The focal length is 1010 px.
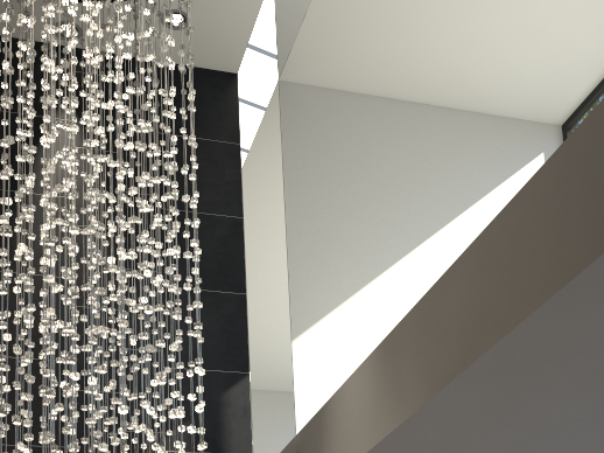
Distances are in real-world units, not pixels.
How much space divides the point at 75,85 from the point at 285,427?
2.44 metres

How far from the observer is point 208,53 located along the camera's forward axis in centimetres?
753

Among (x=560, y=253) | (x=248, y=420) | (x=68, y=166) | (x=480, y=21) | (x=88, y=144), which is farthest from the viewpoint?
(x=480, y=21)

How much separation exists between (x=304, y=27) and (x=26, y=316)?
10.9 feet

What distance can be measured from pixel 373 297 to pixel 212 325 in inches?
46.8

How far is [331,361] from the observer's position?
686 centimetres

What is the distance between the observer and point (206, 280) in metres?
6.88

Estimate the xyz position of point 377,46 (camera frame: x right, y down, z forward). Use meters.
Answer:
(0.52, -1.17, 7.54)

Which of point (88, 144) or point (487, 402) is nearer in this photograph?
point (487, 402)

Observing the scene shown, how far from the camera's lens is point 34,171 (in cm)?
689

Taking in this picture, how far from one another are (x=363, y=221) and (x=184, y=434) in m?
2.10

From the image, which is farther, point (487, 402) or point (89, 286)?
point (89, 286)

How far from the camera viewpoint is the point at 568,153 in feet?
12.1

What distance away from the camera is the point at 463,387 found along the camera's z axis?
4.42 meters

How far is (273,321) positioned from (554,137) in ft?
9.57

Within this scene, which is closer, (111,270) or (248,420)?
(111,270)

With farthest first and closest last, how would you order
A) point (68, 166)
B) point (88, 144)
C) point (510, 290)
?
1. point (68, 166)
2. point (88, 144)
3. point (510, 290)

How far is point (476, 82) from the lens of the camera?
26.0 feet

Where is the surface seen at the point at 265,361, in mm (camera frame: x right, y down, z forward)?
(-246, 862, 6717)

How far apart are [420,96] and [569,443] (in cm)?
348

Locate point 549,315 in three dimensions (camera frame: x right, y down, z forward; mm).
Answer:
(920, 318, 3789)

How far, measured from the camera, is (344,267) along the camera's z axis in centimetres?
724

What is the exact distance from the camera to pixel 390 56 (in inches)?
301
